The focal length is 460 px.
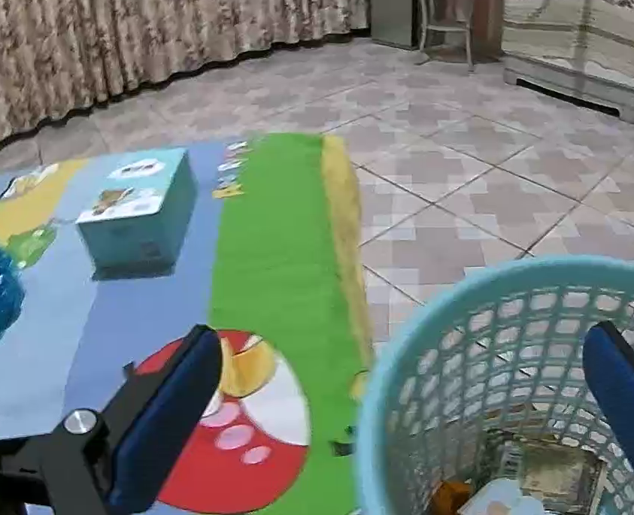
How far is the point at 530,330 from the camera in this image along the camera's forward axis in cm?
28.9

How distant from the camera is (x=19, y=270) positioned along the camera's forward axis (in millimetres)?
344

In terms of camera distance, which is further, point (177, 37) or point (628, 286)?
point (177, 37)

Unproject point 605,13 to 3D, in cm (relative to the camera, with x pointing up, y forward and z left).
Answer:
(93.6, 136.1, -110.1)

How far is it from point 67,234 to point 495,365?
371mm

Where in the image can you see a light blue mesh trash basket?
(399,422)

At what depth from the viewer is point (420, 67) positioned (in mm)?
2219

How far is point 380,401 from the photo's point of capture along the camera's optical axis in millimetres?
207

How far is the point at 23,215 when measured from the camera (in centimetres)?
41.3

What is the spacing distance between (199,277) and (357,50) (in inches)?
101.57

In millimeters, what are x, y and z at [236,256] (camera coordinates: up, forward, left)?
(0, 335, 59)

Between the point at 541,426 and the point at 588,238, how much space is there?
0.863 metres

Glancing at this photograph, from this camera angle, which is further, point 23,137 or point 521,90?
point 23,137

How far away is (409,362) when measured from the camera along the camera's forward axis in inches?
9.21

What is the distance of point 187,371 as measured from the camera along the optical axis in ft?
0.325

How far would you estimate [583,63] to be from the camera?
1.552 m

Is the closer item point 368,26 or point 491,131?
point 491,131

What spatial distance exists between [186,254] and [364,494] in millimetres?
227
